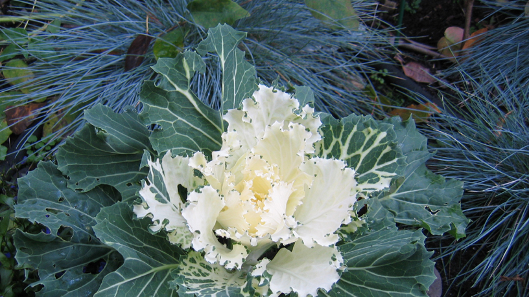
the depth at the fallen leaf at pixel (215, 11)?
About 20.4 in
